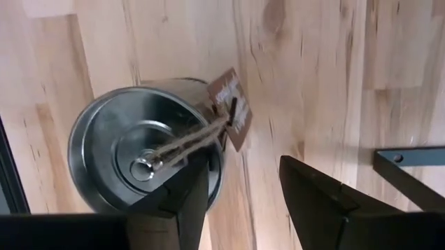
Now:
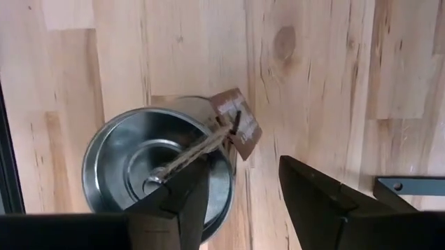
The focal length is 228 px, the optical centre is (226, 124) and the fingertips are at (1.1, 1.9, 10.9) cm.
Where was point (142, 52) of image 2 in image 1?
[127, 34]
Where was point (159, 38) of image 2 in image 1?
[143, 19]
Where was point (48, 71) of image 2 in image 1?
[34, 62]
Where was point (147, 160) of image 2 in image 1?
[135, 141]
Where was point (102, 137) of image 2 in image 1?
[87, 118]
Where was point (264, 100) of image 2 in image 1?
[256, 77]
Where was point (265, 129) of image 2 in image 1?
[258, 108]
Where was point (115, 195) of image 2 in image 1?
[104, 178]
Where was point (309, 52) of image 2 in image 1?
[300, 22]
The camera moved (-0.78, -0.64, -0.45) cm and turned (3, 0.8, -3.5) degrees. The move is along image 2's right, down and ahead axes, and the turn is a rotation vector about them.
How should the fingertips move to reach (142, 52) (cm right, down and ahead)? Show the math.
In image 1: (127, 34)
Lens distortion: small
Without the rotation = (127, 34) rotated by (-3, -0.8, 3.5) degrees = (130, 41)
Disparity in x = 130 - 142 = -12 px
Pixels from centre = 130 - 226 = -96 px
Depth = (focal length · move right - pixels from centre · move ahead) / disparity = (228 · (-0.78) - (-96) · (-0.45)) / (-12) = (-177.84 - 43.2) / (-12) = -221.04 / (-12) = 18.4 cm
Right of the camera ≈ -6.9 cm
Down from the camera ≈ -5.9 cm
From the fingertips = (right, down, depth) - fingertips = (-6.9, -5.9, 18.4) - (1.1, 1.9, 10.9) = (-8.0, -7.8, 7.5) cm
Between the fingers? no
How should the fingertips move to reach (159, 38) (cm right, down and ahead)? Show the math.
In image 1: (143, 19)
Lens distortion: small
Without the rotation = (143, 19) rotated by (-3, -0.8, 3.5) degrees = (147, 28)
Disparity in x = 147 - 159 = -12 px
Pixels from centre = 147 - 226 = -79 px
Depth = (focal length · move right - pixels from centre · move ahead) / disparity = (228 · (-0.78) - (-79) · (-0.45)) / (-12) = (-177.84 - 35.55) / (-12) = -213.39 / (-12) = 17.8 cm
Right of the camera = (x - centre x) · depth / focal length = (159 - 226) · 17.8 / 228 = -5.2 cm
Down from the camera = (y - centre y) · depth / focal length = (38 - 124) · 17.8 / 228 = -6.7 cm
From the fingertips = (right, down, depth) - fingertips = (-5.2, -6.7, 17.8) - (1.1, 1.9, 10.9) = (-6.3, -8.6, 6.9) cm
Between the fingers? no
